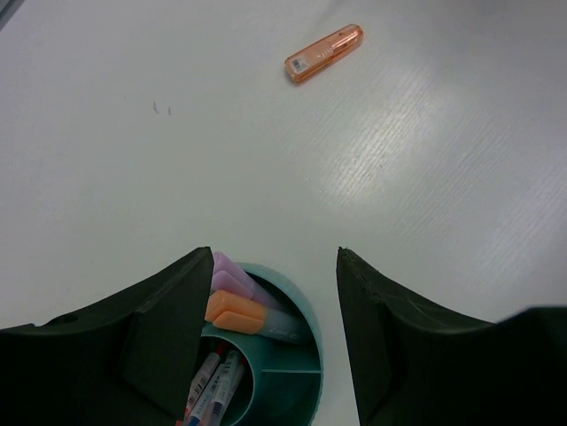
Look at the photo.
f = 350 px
Moving straight along its axis, the tool tip reaches the level of the orange-capped highlighter at (310, 61) after 25.5 cm.
With respect to the gripper tips, the lateral displacement of the orange-capped highlighter at (310, 61) is 3.2 cm right.
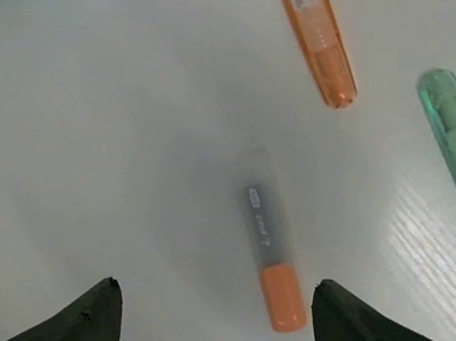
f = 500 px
Moving straight along its axis, the tool tip reaches the level of the orange cap at (280, 280) after 9.7 cm.
With respect to the gripper tips, the lateral displacement of the highlighter at (263, 212) is 2.8 cm right.
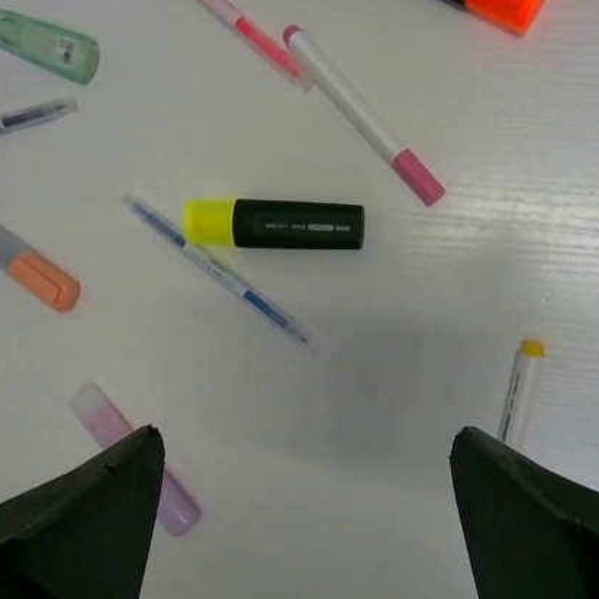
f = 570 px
Moving straight along its axis, the tool tip reaches the level of the thin pink highlighter pen at (273, 51) after 24.9 cm.
With respect to the gripper tips, the lateral displacement of the mint green highlighter at (70, 54) is 14.2 cm left.
